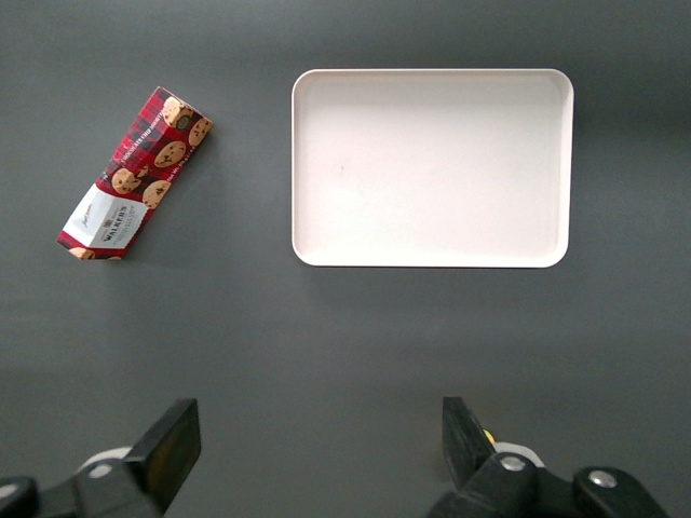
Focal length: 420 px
Input: From which side should air be blown at the red cookie box at [166, 132] to move it away from the photo's middle, left or right?
Options: left | right
Output: right
Input: After mirroring the image left-to-right, is the red cookie box at [166, 132] on the left or right side?
Options: right | left
Output: right
